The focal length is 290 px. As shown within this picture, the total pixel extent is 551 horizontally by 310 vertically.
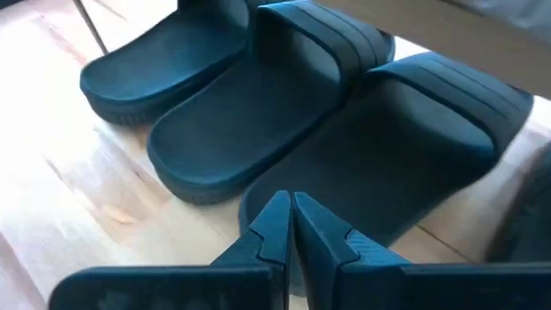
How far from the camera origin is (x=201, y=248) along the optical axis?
0.179 m

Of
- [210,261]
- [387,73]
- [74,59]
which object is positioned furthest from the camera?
[74,59]

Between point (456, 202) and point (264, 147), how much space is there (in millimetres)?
134

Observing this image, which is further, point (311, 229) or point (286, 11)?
point (286, 11)

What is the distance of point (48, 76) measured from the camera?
0.267 metres

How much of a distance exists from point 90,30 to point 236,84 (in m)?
0.209

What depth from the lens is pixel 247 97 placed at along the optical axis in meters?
0.213

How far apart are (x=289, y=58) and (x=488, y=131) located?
147 millimetres

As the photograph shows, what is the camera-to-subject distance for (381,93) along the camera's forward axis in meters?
0.219

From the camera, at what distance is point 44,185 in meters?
0.204

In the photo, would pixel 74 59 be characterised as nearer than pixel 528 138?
No

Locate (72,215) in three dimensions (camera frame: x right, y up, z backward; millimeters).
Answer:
(-137, -41, -191)

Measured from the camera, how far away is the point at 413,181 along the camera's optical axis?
0.177 m

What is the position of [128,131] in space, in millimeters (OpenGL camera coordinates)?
(-119, 19, -230)

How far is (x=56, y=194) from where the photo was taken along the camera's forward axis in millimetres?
200

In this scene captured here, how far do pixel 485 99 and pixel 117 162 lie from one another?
0.837 ft

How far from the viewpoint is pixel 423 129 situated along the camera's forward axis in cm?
20.1

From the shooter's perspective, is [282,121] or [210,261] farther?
[282,121]

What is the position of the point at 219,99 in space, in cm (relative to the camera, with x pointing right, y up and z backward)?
(-4.1, 4.1, -21.1)

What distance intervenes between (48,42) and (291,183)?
30.7 centimetres

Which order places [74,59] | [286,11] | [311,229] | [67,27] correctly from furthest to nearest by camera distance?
[67,27] > [74,59] > [286,11] > [311,229]

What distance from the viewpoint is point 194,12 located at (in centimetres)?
26.4
